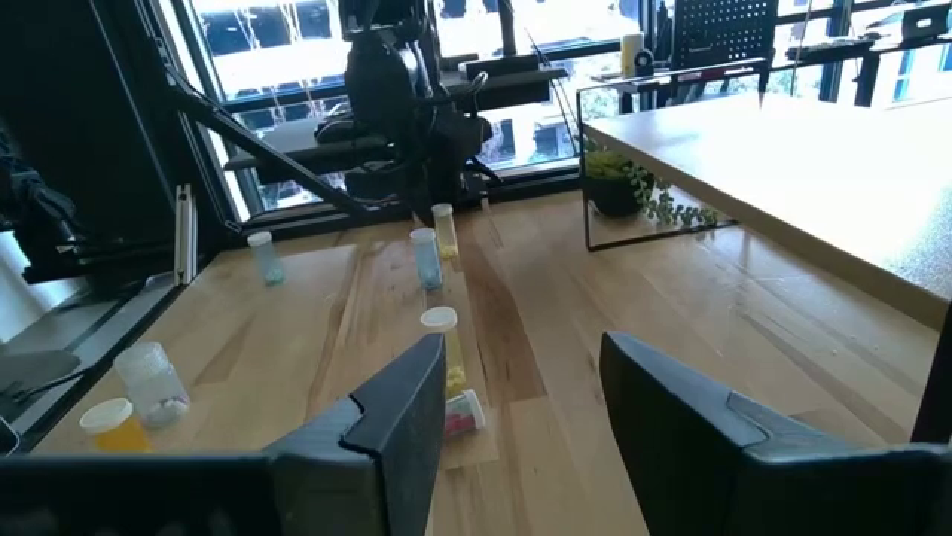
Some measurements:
Q: How far ahead, along the approach direction, is the white cap at column 110, row 411 from the gripper fingers?
A: 0.156 meters
Q: To get the tool pointing straight at the white cap at column 110, row 411, which way do I go and by how much?
A: 0.250 meters left, 0.136 meters down
